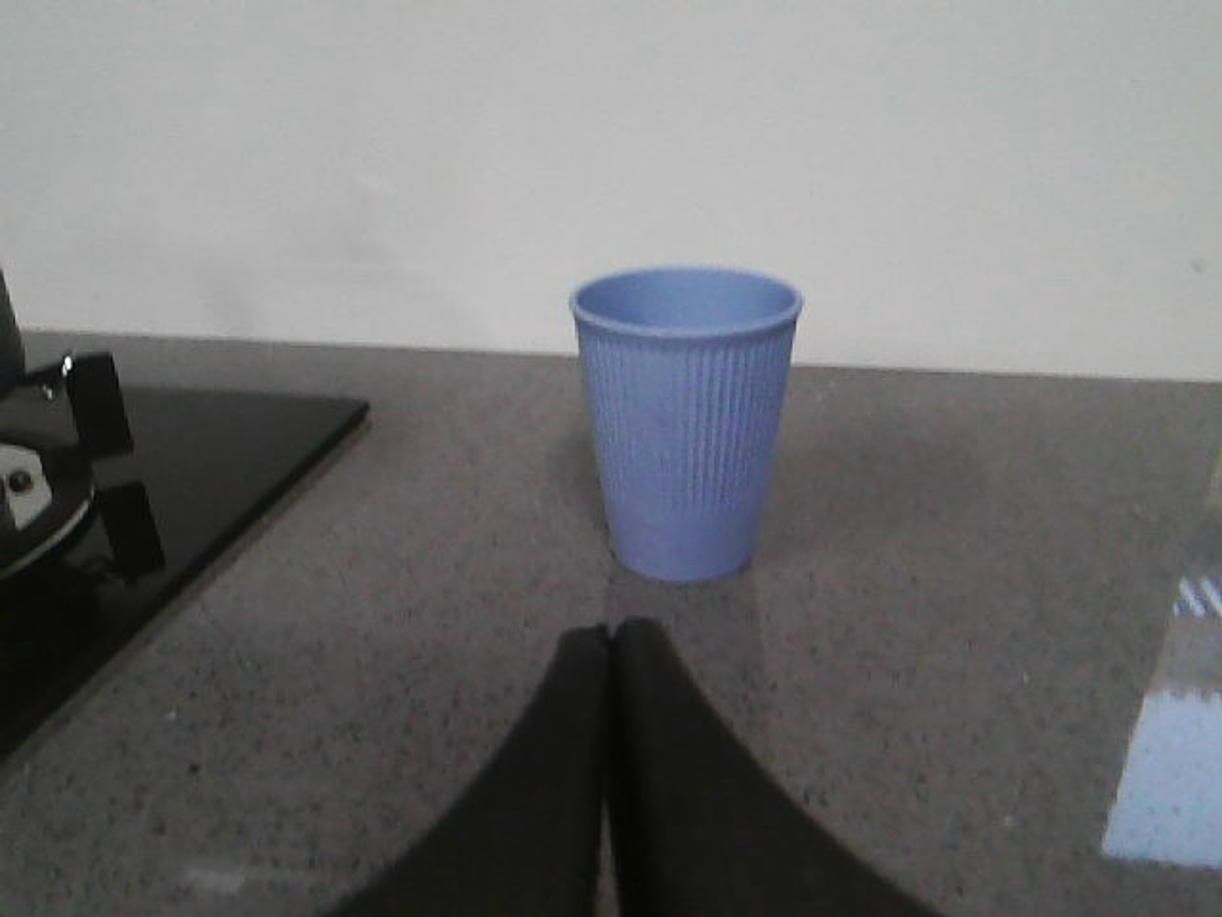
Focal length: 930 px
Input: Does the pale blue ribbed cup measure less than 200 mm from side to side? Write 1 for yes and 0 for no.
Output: 1
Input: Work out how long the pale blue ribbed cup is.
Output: 119 mm
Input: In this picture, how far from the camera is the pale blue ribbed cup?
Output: 293 mm
